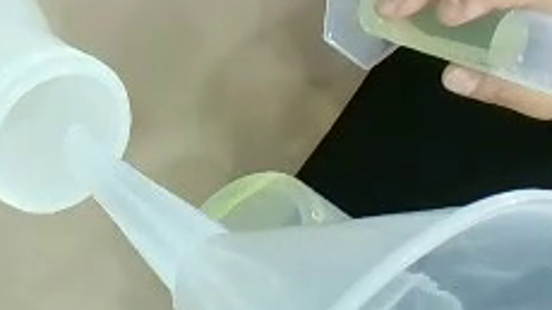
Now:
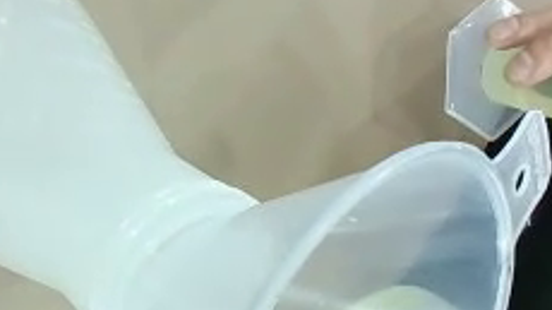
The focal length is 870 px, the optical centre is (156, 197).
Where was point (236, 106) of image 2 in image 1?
[130, 17]
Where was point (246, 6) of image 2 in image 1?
out of view
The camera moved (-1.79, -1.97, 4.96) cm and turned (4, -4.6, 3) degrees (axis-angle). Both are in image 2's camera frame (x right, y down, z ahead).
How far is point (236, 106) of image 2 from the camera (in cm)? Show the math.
Match in image 1: (130, 17)
Lens distortion: small
With the camera's turn undone = (130, 17) rotated by (-4, 4.6, -3) degrees = (192, 79)
Parallax in x = 192 - 236 = -44 px
Pixels from centre = 192 - 156 = 36 px
Depth = (focal length × move right - pixels from centre × move ahead) / parallax = (870 × (-1.79) - 36 × 4.96) / (-44) = (-1557.3 - 178.56) / (-44) = -1735.86 / (-44) = 39.5 cm
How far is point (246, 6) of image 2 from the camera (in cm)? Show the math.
Match in image 1: out of view, so can't triangulate
Estimated depth ≈ 37.4 cm
